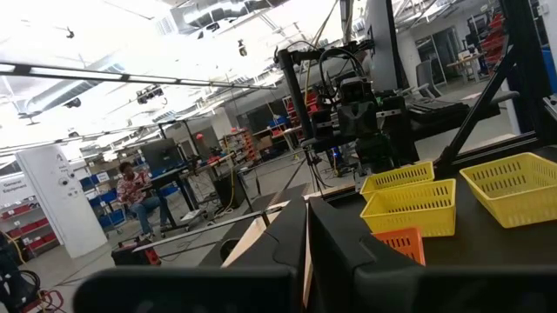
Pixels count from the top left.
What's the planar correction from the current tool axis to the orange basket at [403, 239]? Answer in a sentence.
The planar move that aligns the end effector with the orange basket at [403, 239] is 16.9 centimeters right and 19.7 centimeters down.
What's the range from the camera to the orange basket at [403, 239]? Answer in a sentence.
The orange basket at [403, 239] lies at roughly 41.3 centimeters from the camera.
